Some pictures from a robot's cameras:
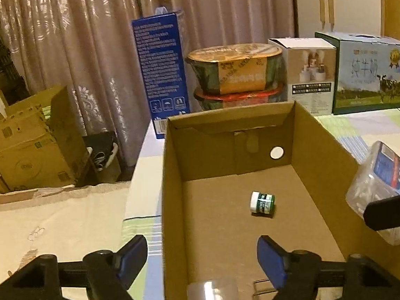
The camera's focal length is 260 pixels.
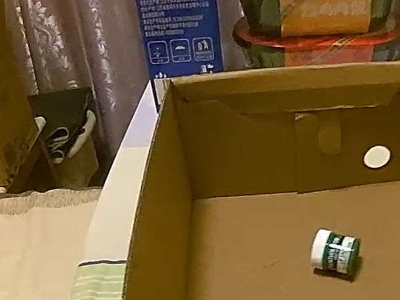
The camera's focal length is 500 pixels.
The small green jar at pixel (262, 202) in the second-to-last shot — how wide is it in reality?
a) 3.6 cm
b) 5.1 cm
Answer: a
